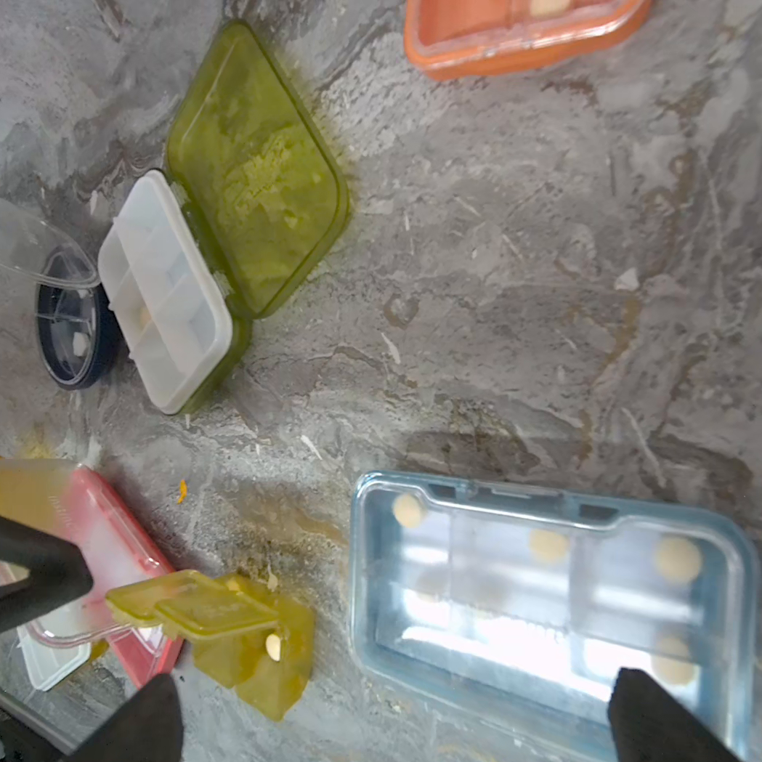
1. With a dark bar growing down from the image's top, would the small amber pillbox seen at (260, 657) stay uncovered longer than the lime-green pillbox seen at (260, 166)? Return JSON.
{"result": "yes"}
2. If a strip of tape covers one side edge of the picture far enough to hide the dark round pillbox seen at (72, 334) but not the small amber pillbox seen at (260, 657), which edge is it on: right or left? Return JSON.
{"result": "left"}
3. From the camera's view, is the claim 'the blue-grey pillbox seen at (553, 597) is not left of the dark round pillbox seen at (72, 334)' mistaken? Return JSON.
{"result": "no"}
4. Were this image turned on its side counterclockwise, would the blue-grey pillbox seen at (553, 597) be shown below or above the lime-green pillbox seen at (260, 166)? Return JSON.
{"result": "above"}
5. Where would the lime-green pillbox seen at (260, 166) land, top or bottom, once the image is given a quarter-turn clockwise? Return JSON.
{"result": "top"}
